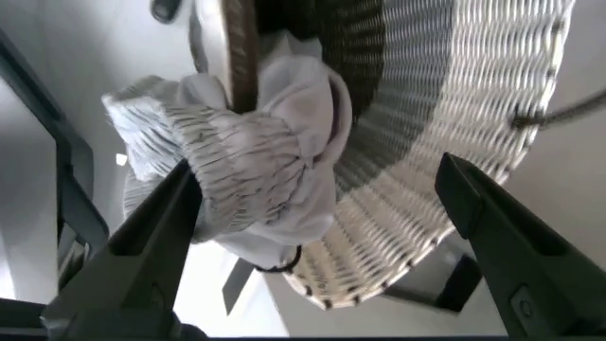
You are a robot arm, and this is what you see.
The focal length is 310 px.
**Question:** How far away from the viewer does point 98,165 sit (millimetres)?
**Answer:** 567

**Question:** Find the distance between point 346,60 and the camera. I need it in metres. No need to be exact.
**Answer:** 0.55

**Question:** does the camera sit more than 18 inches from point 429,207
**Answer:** No

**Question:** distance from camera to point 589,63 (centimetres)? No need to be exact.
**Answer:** 76

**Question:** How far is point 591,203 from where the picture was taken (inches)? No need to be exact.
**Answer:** 27

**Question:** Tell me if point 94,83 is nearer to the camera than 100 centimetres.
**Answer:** Yes

